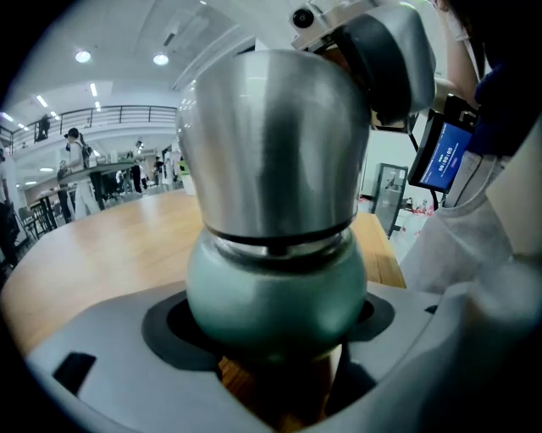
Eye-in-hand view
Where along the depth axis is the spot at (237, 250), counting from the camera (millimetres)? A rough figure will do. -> roughly 77 millimetres
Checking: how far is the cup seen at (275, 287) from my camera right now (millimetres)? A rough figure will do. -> roughly 62 millimetres
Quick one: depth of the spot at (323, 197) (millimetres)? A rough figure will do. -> roughly 65 millimetres
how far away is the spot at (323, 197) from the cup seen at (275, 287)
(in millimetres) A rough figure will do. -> roughly 55 millimetres
